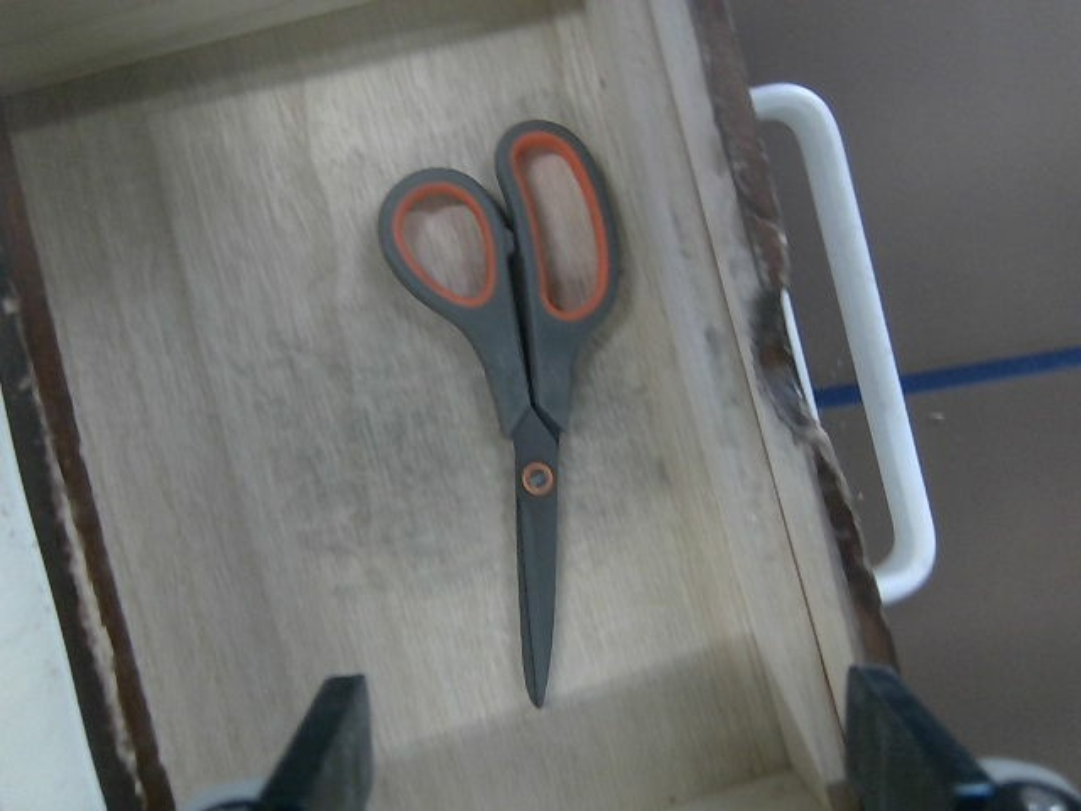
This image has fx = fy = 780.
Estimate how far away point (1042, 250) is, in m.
0.368
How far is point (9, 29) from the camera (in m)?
0.221
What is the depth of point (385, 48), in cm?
26.2
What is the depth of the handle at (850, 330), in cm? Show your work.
Real size ≈ 16.1 cm
Endpoints: (787, 85), (918, 588)
Apparent size = √((918 − 787)² + (588 − 85)²) = 520 px
Distance = focal length × real size / apparent size = 780 × 16.1 / 520 = 24.2 cm
